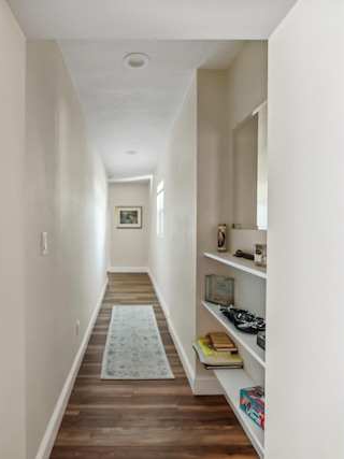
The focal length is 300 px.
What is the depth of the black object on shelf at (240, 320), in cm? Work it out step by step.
Opposite edges: (220, 310), (265, 326)
Physical span ≈ 28.3 cm
Span in the image = √((265 − 220)² + (326 − 310)²) = 48 px
Depth = focal length × physical span ÷ span in the image = 300 × 28.3 ÷ 48 = 176.9 cm
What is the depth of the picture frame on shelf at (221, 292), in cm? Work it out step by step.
Opposite edges: (219, 275), (220, 305)
Physical span ≈ 22.6 cm
Span in the image = √((220 − 219)² + (305 − 275)²) = 30 px
Depth = focal length × physical span ÷ span in the image = 300 × 22.6 ÷ 30 = 226.0 cm
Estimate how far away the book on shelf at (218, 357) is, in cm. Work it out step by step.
Opposite edges: (192, 345), (242, 367)
Physical span ≈ 37.7 cm
Span in the image = √((242 − 192)² + (367 − 345)²) = 55 px
Depth = focal length × physical span ÷ span in the image = 300 × 37.7 ÷ 55 = 205.6 cm
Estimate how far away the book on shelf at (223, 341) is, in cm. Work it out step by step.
Opposite edges: (206, 334), (237, 352)
Physical span ≈ 26.3 cm
Span in the image = √((237 − 206)² + (352 − 334)²) = 36 px
Depth = focal length × physical span ÷ span in the image = 300 × 26.3 ÷ 36 = 219.2 cm
